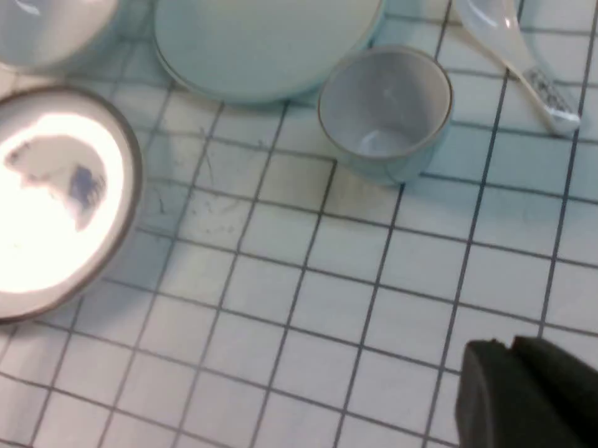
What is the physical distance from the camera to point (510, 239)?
34.3 centimetres

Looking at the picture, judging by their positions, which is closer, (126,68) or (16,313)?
(16,313)

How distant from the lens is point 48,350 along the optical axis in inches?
15.06

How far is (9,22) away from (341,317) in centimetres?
39.4

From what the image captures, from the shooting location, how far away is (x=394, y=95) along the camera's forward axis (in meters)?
0.347

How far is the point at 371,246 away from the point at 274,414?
0.393 feet

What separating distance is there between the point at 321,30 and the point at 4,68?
0.274 meters

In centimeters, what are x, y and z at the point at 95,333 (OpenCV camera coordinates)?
(-13.7, 7.4, 37.9)

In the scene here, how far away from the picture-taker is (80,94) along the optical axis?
0.425 m

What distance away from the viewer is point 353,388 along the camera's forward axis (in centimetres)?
33.4

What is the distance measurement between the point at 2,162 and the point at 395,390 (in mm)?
336

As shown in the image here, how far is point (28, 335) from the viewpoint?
1.277 ft

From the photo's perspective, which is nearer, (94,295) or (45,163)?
(94,295)

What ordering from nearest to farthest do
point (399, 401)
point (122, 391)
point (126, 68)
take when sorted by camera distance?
point (399, 401) → point (122, 391) → point (126, 68)

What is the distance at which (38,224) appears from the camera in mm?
409

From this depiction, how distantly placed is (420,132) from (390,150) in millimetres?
23

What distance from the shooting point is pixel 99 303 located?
386mm

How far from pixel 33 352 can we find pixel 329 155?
242 millimetres

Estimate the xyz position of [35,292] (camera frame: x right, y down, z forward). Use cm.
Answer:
(-18.0, 4.7, 38.7)

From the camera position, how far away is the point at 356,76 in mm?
330

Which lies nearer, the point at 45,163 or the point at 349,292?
the point at 349,292

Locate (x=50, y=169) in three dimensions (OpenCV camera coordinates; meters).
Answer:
(-0.185, -0.041, 0.424)

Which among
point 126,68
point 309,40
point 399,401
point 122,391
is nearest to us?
point 399,401
